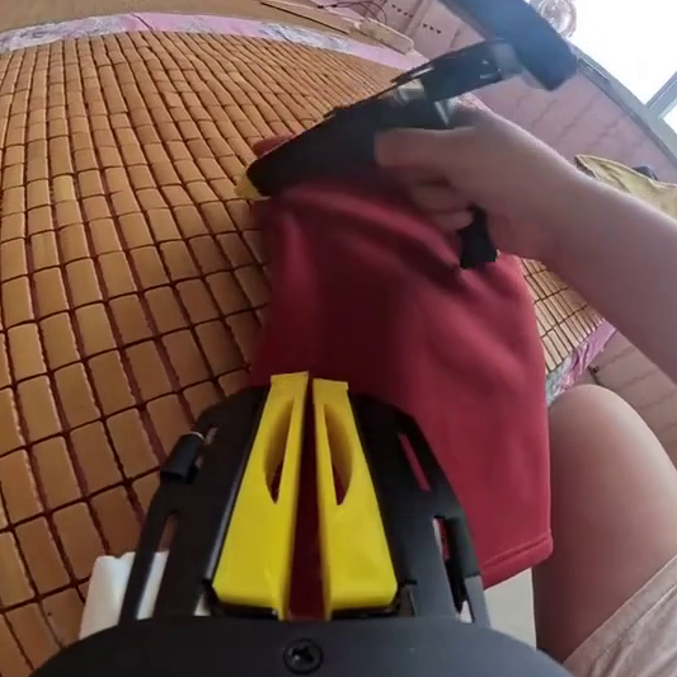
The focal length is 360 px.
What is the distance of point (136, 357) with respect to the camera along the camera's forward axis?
0.205m

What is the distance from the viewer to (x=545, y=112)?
127.7 centimetres

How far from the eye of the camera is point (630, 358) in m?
1.383

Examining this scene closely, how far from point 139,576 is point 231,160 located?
1.270ft

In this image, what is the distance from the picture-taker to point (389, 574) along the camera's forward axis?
0.060 metres

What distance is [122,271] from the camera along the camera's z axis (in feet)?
0.764

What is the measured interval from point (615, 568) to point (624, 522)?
44 millimetres

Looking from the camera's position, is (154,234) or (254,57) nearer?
(154,234)

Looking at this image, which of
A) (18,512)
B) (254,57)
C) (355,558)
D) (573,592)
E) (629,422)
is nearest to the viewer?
(355,558)

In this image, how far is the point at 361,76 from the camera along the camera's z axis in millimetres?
678

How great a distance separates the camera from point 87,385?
0.180m

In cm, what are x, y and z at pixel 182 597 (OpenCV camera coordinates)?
(-2.9, 4.7, 5.1)

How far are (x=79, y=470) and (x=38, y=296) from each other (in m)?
0.128

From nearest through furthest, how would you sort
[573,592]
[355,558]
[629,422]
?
[355,558] → [573,592] → [629,422]

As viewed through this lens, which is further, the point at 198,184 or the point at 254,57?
the point at 254,57

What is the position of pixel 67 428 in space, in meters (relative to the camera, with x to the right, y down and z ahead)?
(-0.155, 0.048, 0.164)

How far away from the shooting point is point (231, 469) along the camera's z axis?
0.263ft

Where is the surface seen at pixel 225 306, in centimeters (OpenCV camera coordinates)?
(-8.2, -2.4, 25.3)

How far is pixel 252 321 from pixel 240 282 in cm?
3.7

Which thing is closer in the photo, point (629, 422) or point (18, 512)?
point (18, 512)

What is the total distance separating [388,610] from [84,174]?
0.386 m

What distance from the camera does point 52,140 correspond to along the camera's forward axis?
0.273m

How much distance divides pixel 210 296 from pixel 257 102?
1.183 feet
